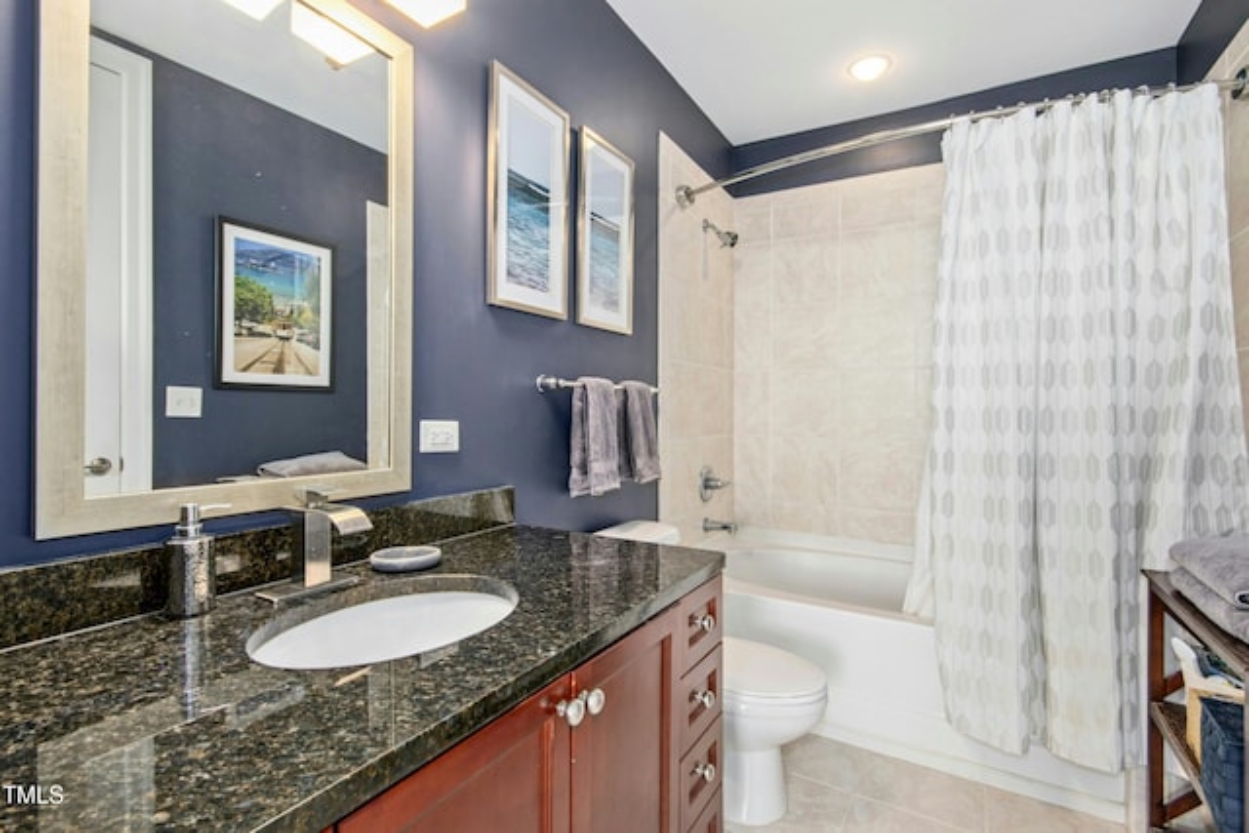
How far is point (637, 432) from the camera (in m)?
1.912
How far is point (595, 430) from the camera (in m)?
1.731
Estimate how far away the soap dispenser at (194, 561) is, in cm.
84.2
